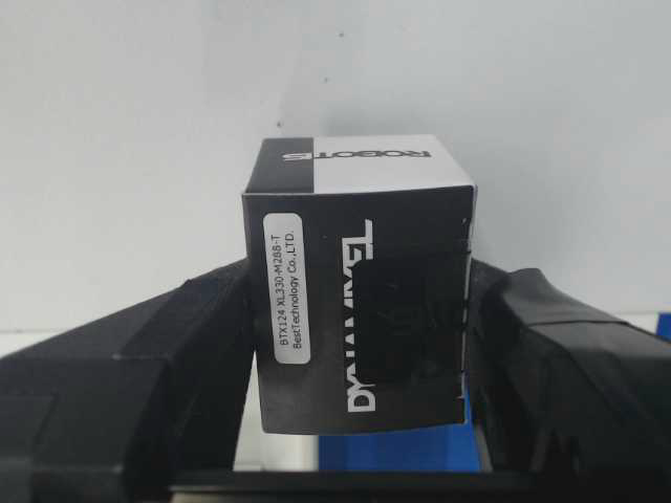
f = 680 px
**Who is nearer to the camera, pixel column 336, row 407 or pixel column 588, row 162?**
pixel column 336, row 407

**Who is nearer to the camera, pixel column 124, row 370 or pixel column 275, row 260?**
pixel column 124, row 370

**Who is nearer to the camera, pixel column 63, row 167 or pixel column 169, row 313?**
pixel column 169, row 313

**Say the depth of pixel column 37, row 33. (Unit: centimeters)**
18.8 cm

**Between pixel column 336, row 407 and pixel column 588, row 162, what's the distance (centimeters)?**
12.1 cm

